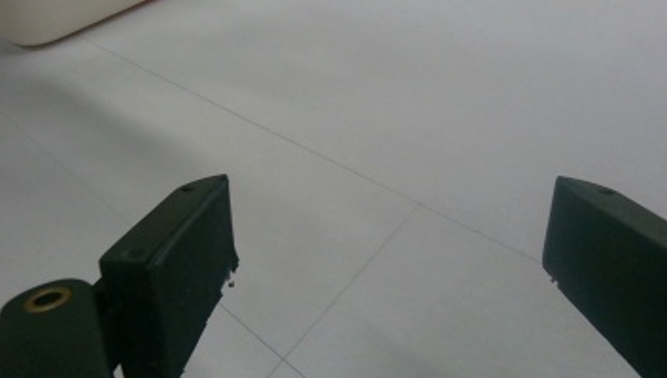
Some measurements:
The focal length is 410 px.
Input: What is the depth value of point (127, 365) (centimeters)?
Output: 7.4 centimeters
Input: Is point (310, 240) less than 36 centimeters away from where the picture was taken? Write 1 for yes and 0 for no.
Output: 1
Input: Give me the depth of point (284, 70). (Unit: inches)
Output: 11.8 inches
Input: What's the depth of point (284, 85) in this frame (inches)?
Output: 11.2 inches
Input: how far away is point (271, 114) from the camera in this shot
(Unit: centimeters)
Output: 26.2 centimeters
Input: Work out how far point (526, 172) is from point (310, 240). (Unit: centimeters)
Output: 11.3 centimeters
